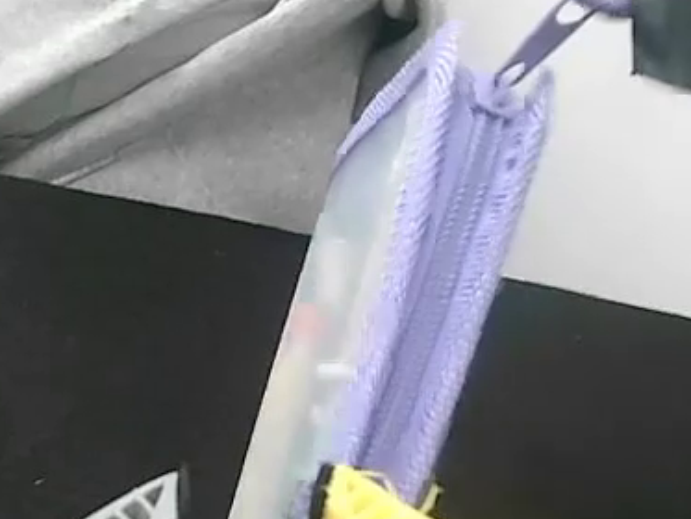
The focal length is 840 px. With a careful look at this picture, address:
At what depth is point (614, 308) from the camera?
0.582m

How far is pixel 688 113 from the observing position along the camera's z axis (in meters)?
1.050

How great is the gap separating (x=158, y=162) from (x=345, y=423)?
0.394 m

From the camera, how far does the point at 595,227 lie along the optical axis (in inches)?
45.54

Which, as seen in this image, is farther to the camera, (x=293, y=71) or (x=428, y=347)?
(x=293, y=71)

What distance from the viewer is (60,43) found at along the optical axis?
47.2 centimetres

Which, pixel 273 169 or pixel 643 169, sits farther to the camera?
pixel 643 169

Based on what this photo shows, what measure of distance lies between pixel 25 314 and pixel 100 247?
68 millimetres

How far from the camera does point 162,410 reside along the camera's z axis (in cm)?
36.2

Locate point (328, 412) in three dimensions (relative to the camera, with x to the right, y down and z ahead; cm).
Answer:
(-0.3, 3.0, 16.6)

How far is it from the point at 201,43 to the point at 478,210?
0.365 metres

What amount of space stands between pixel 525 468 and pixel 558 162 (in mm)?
872

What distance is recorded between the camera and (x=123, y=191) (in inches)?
20.48

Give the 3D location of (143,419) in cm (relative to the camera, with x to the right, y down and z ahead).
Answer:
(-8.7, 6.9, 35.3)

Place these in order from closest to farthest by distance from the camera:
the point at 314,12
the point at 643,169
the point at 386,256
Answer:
the point at 386,256 → the point at 314,12 → the point at 643,169

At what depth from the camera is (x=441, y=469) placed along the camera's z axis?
401 mm

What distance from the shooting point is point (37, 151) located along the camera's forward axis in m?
0.508

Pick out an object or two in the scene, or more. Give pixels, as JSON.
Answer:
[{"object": "slider", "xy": [512, 76]}]
